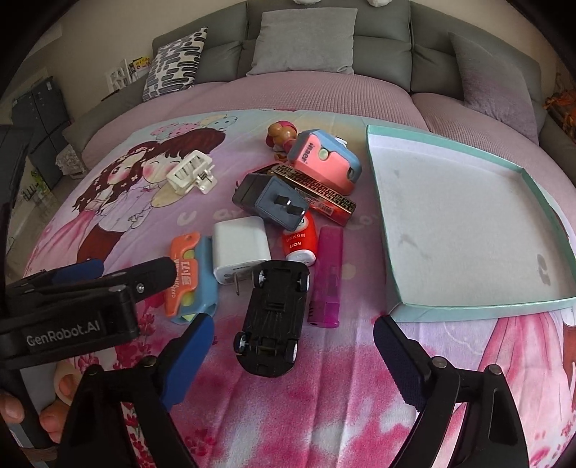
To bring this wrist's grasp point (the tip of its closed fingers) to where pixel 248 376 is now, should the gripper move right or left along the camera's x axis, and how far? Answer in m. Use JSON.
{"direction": "left", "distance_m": 0.027}

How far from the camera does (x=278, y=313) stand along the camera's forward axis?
0.122 meters

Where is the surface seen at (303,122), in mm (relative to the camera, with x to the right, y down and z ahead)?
(18, -205, 300)

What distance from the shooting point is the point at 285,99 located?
0.408m

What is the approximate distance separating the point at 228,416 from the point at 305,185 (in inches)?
6.96

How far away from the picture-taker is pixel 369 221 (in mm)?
183

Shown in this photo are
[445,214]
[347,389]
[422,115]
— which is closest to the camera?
[347,389]

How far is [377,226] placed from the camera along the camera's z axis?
179 millimetres

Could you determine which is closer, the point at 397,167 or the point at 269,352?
the point at 269,352

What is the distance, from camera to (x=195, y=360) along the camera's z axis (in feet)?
0.268

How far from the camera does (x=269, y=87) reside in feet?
1.553

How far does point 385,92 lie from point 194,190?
0.578 metres

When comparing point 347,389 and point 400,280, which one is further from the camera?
point 400,280

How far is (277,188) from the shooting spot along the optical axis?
141mm

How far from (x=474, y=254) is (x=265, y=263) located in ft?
0.590

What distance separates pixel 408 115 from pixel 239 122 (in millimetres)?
357

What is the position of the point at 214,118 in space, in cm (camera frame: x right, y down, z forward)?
(-15.1, -26.5, 35.5)

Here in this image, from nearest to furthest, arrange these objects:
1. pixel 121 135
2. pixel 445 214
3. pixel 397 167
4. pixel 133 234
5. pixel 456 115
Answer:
pixel 445 214 → pixel 133 234 → pixel 397 167 → pixel 456 115 → pixel 121 135

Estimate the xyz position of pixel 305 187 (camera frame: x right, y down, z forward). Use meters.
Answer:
(0.011, -0.055, 0.175)

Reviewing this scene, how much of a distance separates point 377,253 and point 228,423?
0.522 ft

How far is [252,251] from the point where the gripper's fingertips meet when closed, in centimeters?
5.2

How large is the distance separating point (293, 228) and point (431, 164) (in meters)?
0.209

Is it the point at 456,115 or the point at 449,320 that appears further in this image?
the point at 456,115

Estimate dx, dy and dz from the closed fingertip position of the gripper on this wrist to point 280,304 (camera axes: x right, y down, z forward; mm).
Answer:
(-8, -8, -5)

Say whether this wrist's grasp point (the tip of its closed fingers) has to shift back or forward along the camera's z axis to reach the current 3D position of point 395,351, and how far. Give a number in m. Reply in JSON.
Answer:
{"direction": "back", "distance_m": 0.045}

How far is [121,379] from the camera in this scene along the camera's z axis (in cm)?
5.2

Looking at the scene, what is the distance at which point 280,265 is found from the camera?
0.467ft
